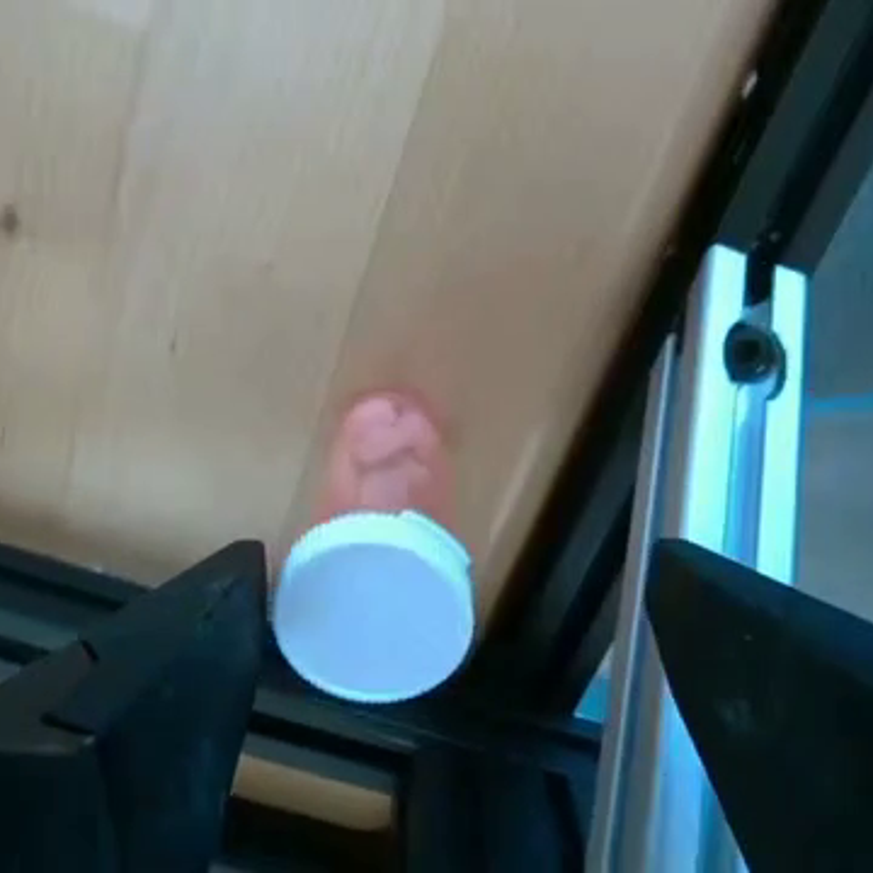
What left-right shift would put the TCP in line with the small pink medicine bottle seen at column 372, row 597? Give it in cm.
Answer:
1.0 centimetres to the left
